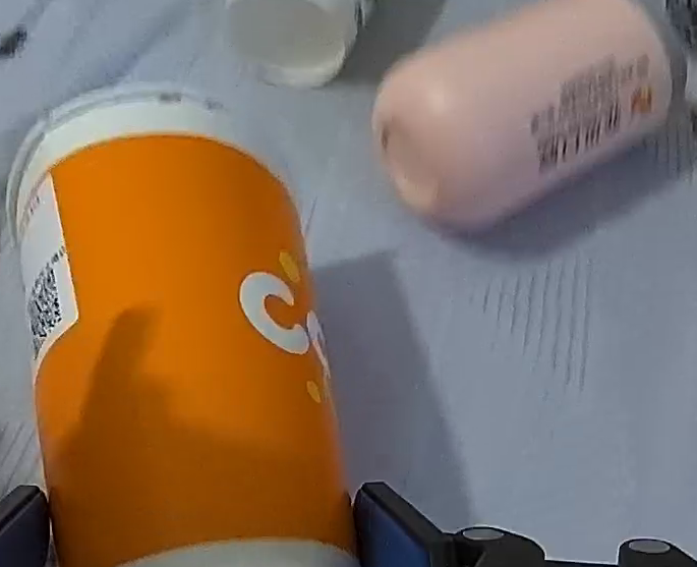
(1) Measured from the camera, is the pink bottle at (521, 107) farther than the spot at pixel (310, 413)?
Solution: Yes
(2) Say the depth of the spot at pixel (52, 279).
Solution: Roughly 13.5 cm
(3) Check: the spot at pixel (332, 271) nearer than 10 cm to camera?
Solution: No
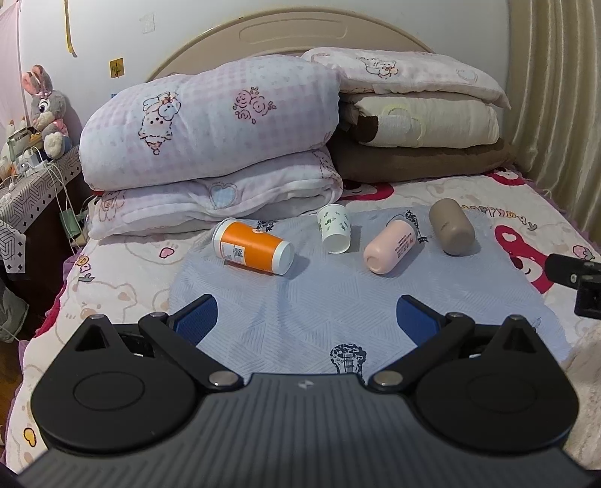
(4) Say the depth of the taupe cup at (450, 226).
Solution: Roughly 46.9 cm
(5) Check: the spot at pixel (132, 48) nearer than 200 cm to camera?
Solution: Yes
